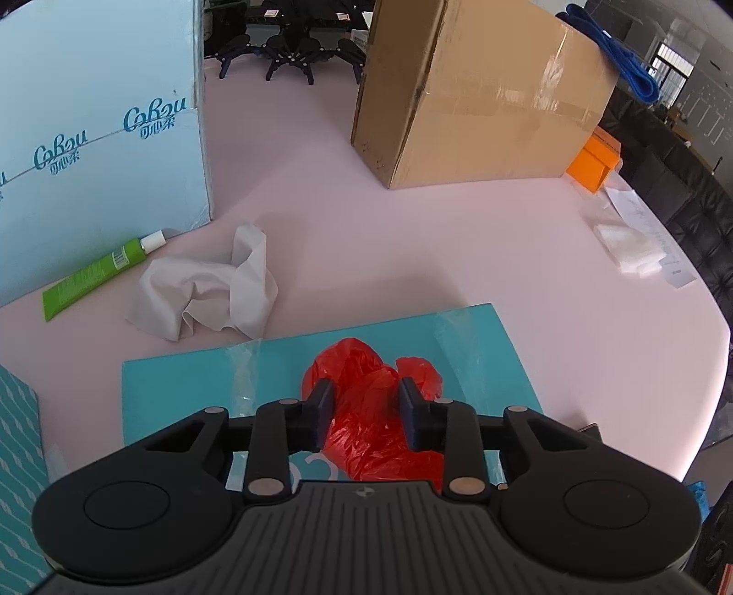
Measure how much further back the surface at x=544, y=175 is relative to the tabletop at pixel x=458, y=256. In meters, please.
0.160
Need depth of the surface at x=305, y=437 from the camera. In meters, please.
0.098
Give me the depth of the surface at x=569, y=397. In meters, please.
0.290
